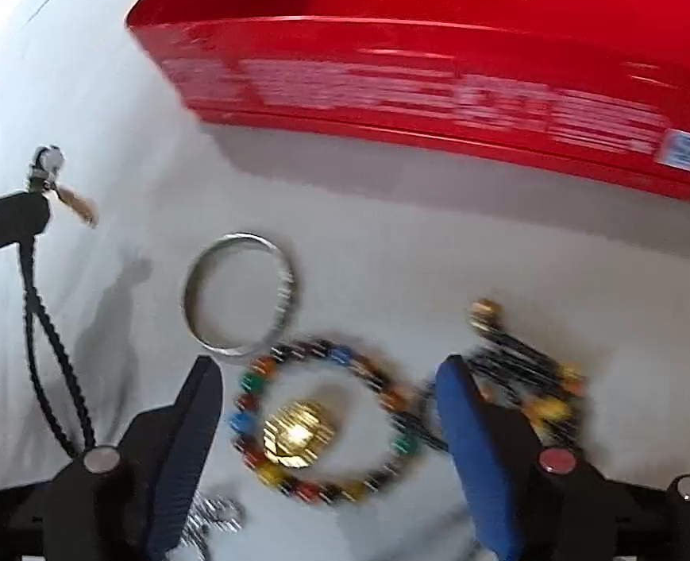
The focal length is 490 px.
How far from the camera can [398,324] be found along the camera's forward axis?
0.17 meters

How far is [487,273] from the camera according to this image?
0.17 m

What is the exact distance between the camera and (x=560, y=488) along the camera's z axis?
0.07 metres

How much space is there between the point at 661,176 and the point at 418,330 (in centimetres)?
10.6

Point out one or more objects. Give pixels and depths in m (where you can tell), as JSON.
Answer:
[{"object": "gold pendant", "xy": [304, 427], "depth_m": 0.163}, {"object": "silver bangle", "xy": [240, 296]}, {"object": "open red box", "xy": [455, 86], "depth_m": 0.147}]

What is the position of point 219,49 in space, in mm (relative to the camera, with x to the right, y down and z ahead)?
(-47, -86, 163)

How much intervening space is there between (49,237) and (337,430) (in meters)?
0.19

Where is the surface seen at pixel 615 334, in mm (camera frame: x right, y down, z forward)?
(91, 19, 145)

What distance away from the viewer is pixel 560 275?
0.515ft

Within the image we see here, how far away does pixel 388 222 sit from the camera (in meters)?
0.18

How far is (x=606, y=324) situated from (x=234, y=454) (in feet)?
0.45

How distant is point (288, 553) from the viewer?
0.15 metres

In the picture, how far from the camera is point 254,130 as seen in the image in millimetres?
214

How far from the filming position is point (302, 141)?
20.4cm

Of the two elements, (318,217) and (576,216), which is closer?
(576,216)

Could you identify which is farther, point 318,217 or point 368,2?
point 368,2

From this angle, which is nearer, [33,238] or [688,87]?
[688,87]

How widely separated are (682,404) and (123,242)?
0.786 ft
